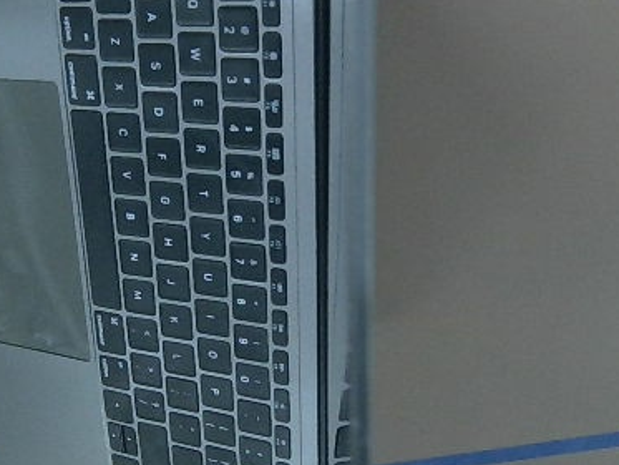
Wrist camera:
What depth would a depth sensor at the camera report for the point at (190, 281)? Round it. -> 0.33m
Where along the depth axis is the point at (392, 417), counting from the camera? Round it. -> 0.46m
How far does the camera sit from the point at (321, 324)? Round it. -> 0.32m
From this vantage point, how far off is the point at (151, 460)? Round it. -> 0.39m
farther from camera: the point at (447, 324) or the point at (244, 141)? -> The point at (447, 324)
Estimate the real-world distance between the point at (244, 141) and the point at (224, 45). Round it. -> 0.04m
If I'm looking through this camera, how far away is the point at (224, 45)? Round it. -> 0.29m
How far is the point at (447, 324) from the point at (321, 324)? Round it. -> 0.14m
